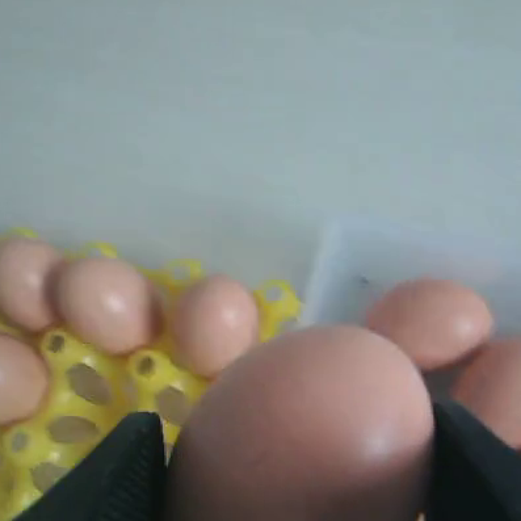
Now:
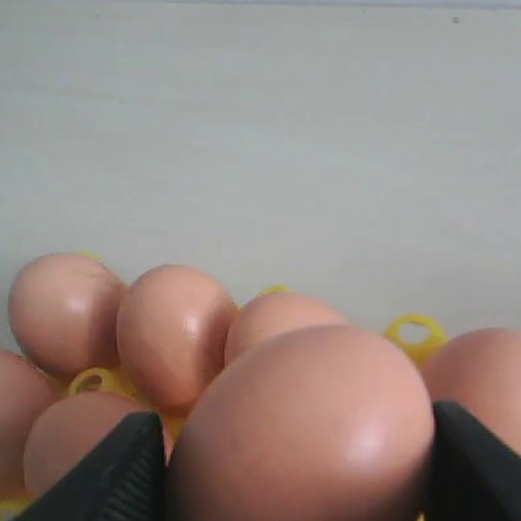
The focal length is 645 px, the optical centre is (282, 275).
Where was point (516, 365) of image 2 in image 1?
[219, 298]
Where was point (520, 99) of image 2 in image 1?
[280, 60]
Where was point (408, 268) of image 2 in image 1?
[198, 208]
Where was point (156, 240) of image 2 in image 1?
[15, 191]
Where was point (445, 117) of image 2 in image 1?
[227, 77]
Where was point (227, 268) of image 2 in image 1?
[71, 213]
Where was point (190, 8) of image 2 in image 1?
out of view
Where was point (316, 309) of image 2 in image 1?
[110, 269]
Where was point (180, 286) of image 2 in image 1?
[22, 258]
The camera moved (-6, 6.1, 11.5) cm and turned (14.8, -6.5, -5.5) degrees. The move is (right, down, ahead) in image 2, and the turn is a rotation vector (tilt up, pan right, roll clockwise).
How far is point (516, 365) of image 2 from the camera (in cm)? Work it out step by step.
Same point in image 1: (219, 298)
Lens distortion: small
Corrected for the turn = (219, 298) rotated by (-14.8, 6.5, 5.5) degrees = (281, 467)
Parallax in x = 281 − 516 = -235 px
Pixels from centre = 281 − 282 = -1 px
Depth = (focal length × move right − pixels from centre × move ahead) ÷ parallax = (645 × (-6) − (-1) × 11.5) ÷ (-235) = (-3870 − (-11.5)) ÷ (-235) = -3858.5 ÷ (-235) = 16.4 cm
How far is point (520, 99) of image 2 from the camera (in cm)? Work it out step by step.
Same point in image 1: (280, 60)
Lens distortion: small
Corrected for the turn = (280, 60) rotated by (-14.8, 6.5, 5.5) degrees = (364, 237)
Parallax in x = 364 − 520 = -156 px
Pixels from centre = 364 − 282 = 82 px
Depth = (focal length × move right − pixels from centre × move ahead) ÷ parallax = (645 × (-6) − 82 × 11.5) ÷ (-156) = (-3870 − 943) ÷ (-156) = -4813 ÷ (-156) = 30.9 cm
